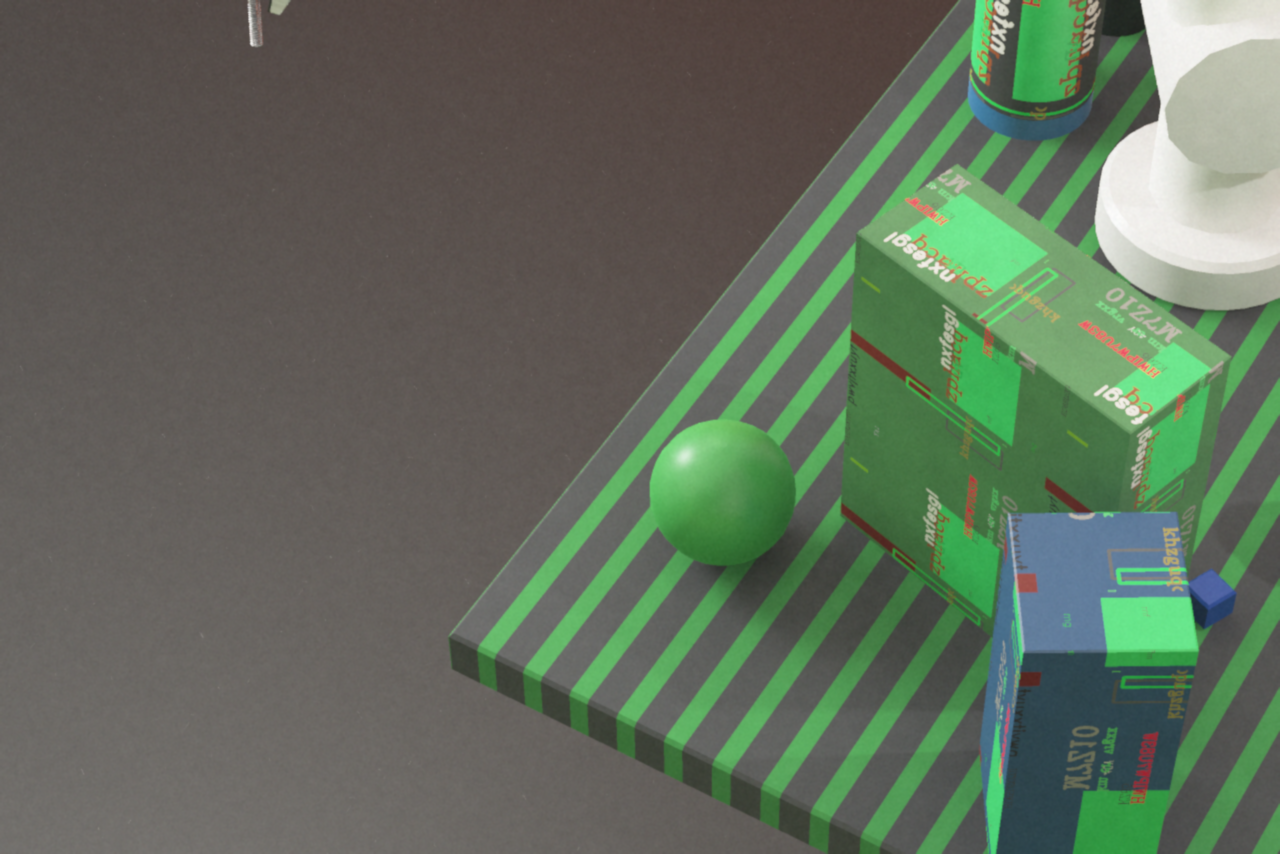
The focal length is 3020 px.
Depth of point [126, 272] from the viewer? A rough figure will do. It's about 288 centimetres away.
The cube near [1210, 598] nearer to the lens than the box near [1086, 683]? No.
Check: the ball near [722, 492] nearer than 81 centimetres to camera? No.
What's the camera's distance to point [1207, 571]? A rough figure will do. I'd estimate 144 centimetres.
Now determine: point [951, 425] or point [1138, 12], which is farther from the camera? Farther: point [1138, 12]
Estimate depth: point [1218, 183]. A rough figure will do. 153 centimetres.
